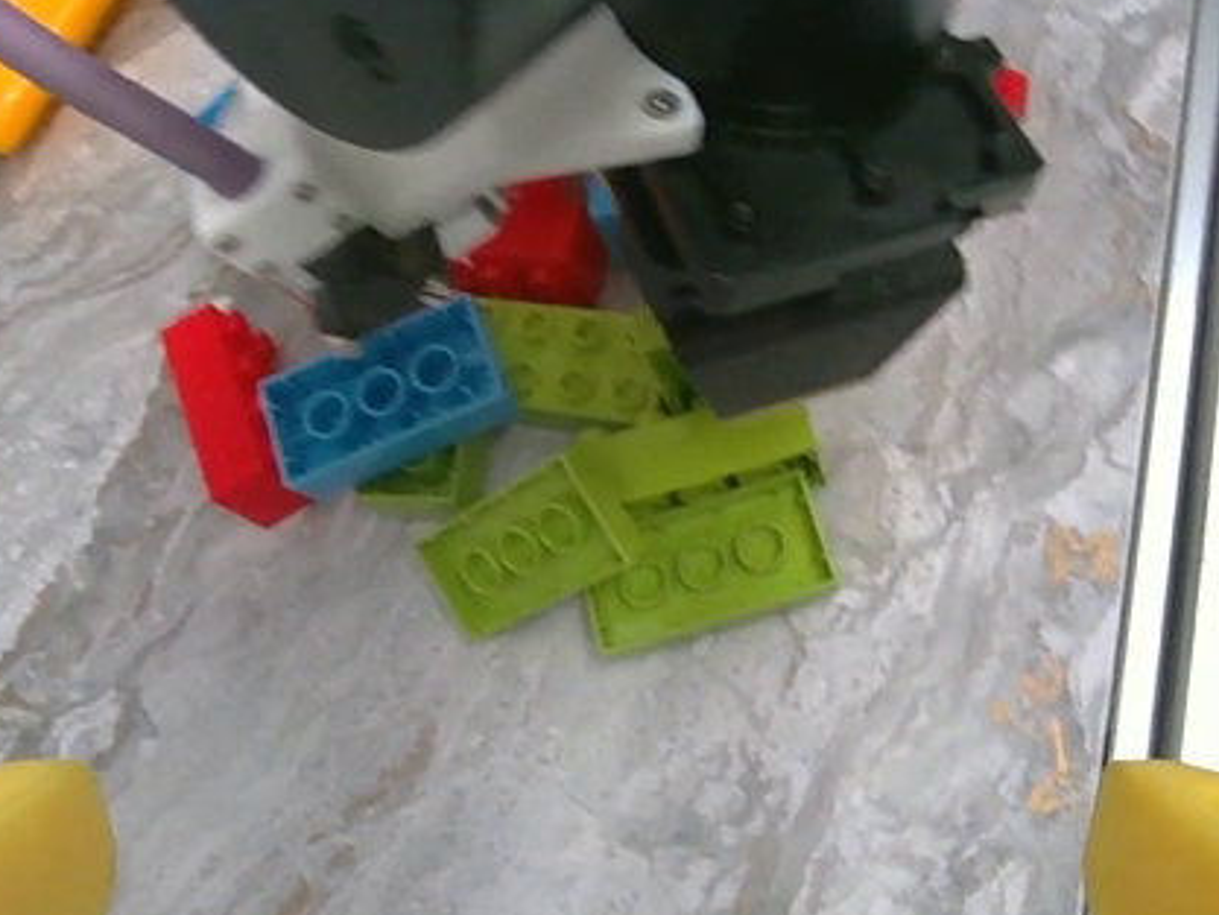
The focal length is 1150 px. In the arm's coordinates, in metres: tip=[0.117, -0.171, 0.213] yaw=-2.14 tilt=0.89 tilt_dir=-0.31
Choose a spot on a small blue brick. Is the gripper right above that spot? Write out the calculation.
Small blue brick: at (352, 419)
Spot straight below the gripper: (852, 865)
Error right in the image ≈ -0.118 m
Error up in the image ≈ 0.110 m
Image right, in the arm's axes = (cos(yaw), sin(yaw)) = (cos(-2.14), sin(-2.14)) = (-0.539, -0.842)
Image up, in the arm's axes = (-sin(yaw), cos(yaw)) = (0.842, -0.539)
Move = error right · image right + error up · image up = -0.118 · (-0.539, -0.842) + 0.110 · (0.842, -0.539) = (0.156, 0.040) m
New position = tip + move = (0.117, -0.171) + (0.156, 0.040) = (0.273, -0.131) m
Length of the move = √(0.156² + 0.040²) = 0.161 m
Lined up (within 0.02 m)? 0.161 ≥ 0.02, so no
